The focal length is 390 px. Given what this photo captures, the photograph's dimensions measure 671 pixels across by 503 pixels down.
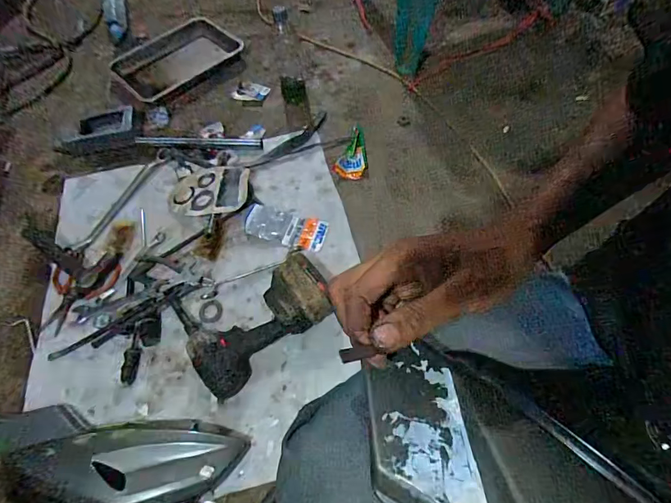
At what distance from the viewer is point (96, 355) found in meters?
0.73

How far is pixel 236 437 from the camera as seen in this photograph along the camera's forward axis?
2.094 feet

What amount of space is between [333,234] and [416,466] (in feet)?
1.98

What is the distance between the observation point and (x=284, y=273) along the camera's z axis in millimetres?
708

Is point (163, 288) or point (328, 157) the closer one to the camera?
point (163, 288)

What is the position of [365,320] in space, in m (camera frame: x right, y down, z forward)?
(0.020, 0.044, 0.254)

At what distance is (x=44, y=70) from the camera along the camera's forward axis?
1180 mm

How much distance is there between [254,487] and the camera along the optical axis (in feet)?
2.00

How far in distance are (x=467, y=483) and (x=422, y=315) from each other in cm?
10.7

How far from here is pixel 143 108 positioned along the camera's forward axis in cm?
107.1

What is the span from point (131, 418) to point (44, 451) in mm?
122

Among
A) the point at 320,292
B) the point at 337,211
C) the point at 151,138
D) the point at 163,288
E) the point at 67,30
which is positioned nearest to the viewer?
the point at 320,292

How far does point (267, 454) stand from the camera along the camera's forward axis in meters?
0.62

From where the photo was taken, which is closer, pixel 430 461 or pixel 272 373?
pixel 430 461

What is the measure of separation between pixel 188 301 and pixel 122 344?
0.14m

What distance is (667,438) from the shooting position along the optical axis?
11.49 inches

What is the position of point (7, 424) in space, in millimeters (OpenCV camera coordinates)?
(-542, 286, 652)

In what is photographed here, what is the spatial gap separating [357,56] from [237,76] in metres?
0.36

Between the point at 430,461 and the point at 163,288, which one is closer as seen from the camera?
the point at 430,461

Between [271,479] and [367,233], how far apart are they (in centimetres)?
47.9

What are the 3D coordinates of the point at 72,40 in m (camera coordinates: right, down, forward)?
(-0.849, -0.682, 1.272)

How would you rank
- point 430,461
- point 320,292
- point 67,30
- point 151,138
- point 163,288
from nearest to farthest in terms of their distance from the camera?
1. point 430,461
2. point 320,292
3. point 163,288
4. point 151,138
5. point 67,30

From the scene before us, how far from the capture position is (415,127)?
0.95 meters
